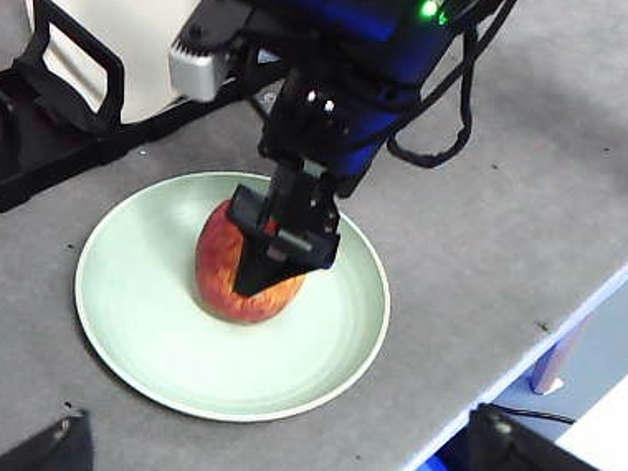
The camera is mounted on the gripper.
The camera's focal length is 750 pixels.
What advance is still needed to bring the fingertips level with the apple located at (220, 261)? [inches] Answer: 11.9 inches
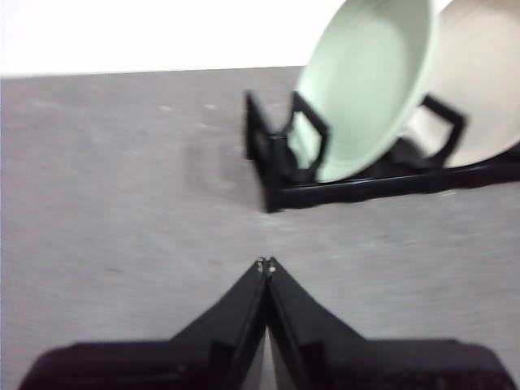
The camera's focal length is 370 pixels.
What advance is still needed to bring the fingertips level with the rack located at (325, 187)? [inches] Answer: 8.4 inches
